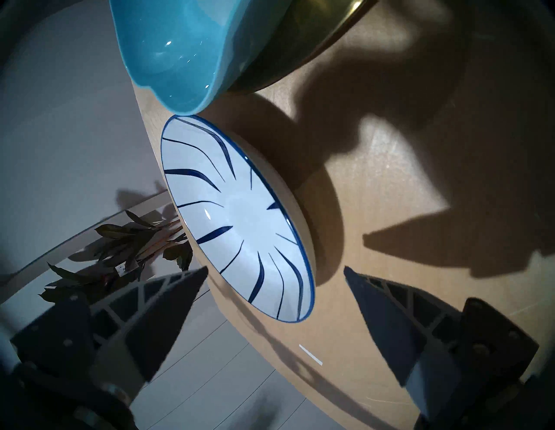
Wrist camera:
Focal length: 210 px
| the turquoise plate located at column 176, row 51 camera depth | 13.4 cm. |
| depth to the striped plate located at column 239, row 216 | 21.6 cm. |
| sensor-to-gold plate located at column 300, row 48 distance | 8.2 cm. |
